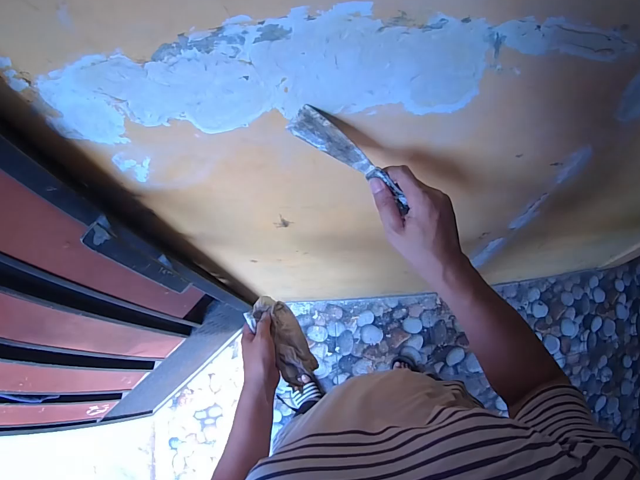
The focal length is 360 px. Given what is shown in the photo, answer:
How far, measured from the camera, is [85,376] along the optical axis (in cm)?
72.9

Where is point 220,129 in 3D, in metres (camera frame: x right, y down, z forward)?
(-0.110, -0.124, 0.381)

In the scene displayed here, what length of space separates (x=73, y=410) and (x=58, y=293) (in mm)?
603

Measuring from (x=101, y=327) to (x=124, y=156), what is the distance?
0.43 m

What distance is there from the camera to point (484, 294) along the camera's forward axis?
0.39 m

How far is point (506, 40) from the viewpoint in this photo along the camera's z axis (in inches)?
10.25

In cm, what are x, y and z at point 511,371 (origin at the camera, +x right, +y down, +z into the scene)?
(25.1, 16.8, 39.6)

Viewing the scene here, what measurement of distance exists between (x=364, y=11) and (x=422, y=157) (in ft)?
0.81

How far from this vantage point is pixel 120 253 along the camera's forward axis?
470mm

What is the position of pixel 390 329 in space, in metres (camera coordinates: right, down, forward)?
(0.299, 0.370, 1.449)

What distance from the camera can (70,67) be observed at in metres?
0.25

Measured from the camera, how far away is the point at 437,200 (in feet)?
1.23

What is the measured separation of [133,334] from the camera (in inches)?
30.55

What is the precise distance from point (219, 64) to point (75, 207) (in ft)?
0.94

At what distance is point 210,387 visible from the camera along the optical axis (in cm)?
150.0

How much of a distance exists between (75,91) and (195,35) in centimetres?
15.5

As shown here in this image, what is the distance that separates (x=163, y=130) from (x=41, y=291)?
345 millimetres

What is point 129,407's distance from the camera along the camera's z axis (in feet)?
3.60
